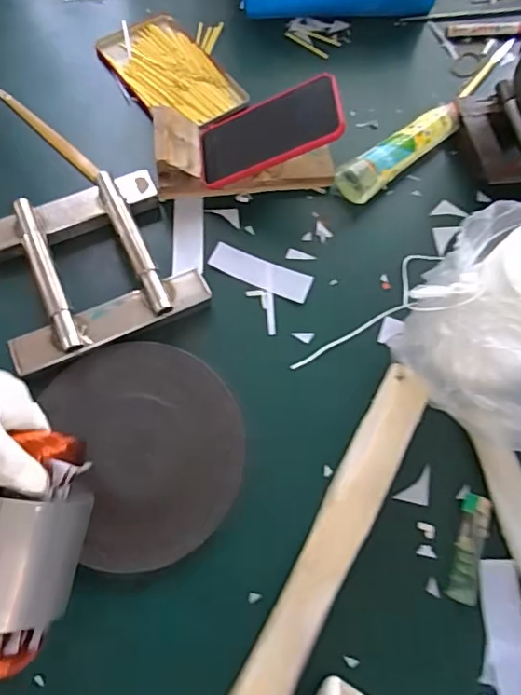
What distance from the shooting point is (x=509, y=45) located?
29.22 inches

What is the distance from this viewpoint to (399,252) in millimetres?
612

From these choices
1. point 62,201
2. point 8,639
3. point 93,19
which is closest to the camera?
point 8,639

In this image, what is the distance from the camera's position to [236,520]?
507mm

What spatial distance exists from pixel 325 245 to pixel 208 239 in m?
0.130

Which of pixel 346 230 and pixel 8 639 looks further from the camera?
pixel 346 230

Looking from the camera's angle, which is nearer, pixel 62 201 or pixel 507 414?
pixel 507 414

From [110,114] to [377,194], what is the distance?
334mm

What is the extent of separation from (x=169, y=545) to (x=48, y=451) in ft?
0.540

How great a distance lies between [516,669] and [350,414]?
0.746ft

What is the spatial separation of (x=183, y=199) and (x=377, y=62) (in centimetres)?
35.0

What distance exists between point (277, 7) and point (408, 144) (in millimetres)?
291

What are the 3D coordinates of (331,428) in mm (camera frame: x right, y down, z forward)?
(64, 70, 542)

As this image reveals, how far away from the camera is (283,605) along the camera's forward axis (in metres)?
0.466

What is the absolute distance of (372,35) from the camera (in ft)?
2.420

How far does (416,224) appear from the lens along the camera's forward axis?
0.633m

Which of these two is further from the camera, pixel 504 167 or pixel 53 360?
pixel 504 167

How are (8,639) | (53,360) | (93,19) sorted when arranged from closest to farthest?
(8,639) < (53,360) < (93,19)

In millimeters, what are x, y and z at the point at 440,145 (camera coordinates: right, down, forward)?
(218, -253, 671)

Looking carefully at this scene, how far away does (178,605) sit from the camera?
19.07 inches

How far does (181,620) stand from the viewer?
1.578ft

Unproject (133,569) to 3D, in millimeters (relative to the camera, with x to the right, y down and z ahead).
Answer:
(-107, 177, 475)

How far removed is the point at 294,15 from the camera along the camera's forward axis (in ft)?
2.391
